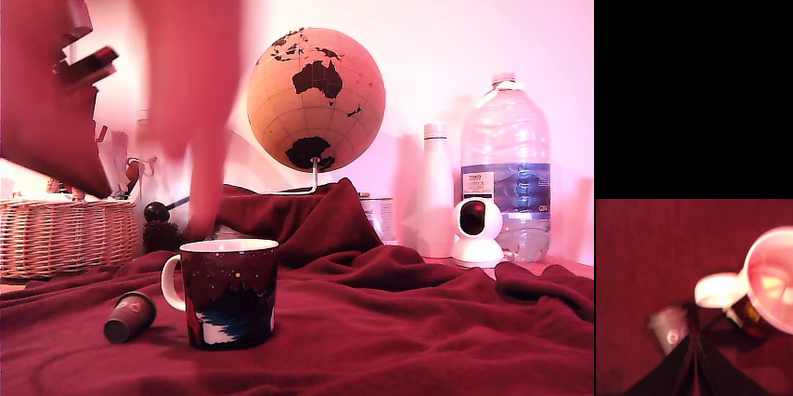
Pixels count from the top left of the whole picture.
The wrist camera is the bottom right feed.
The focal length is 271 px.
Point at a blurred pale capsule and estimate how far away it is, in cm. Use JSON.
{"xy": [669, 328], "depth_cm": 22.2}
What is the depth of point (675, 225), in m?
0.284
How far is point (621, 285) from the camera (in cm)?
25.6
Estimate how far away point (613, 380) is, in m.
0.230
